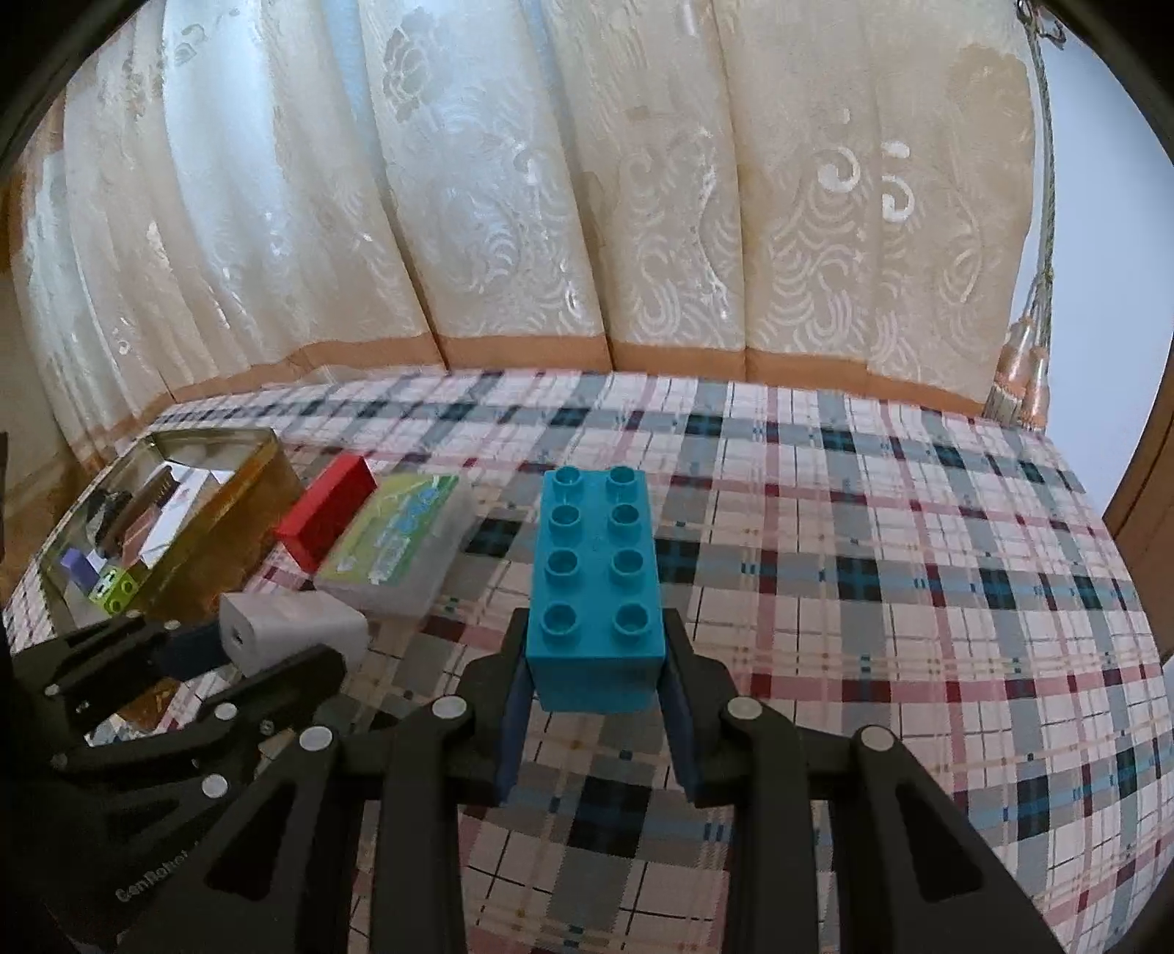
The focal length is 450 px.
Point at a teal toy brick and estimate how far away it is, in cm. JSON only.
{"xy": [596, 627], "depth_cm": 9.9}
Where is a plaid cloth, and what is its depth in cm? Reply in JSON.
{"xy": [915, 571], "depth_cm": 16.7}
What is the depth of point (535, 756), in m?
0.133
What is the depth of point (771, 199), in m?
0.203
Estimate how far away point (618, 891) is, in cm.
9.6
